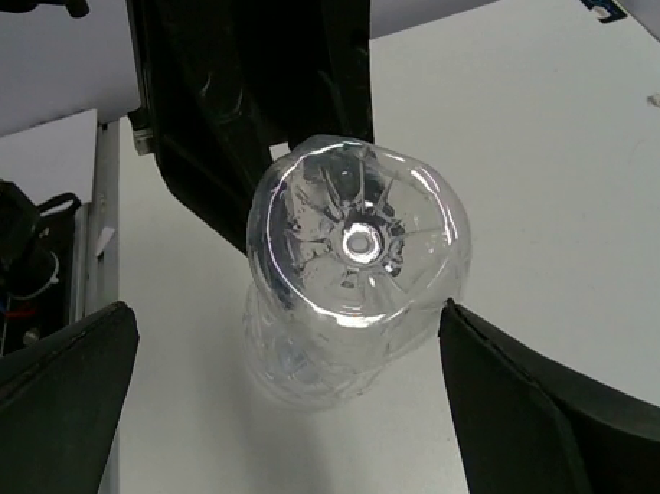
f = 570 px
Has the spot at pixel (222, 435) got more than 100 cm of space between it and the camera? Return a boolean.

false

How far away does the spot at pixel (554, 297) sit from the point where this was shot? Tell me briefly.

Around 52.9 cm.

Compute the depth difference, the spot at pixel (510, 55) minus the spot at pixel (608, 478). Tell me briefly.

Around 66.5 cm deeper.

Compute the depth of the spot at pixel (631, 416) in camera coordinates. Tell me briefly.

Around 7.7 cm.

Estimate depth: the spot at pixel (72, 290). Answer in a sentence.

The depth is 62.1 cm.

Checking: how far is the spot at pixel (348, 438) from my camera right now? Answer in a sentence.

That's 48.6 cm.

